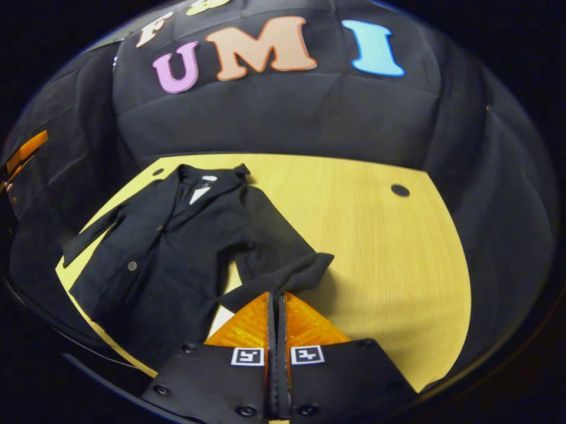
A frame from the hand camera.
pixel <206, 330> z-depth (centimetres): 21.7
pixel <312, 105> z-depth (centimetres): 53.8
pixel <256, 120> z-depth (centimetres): 63.1
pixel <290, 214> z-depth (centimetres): 41.0
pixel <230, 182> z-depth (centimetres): 47.0
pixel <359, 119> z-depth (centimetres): 52.3
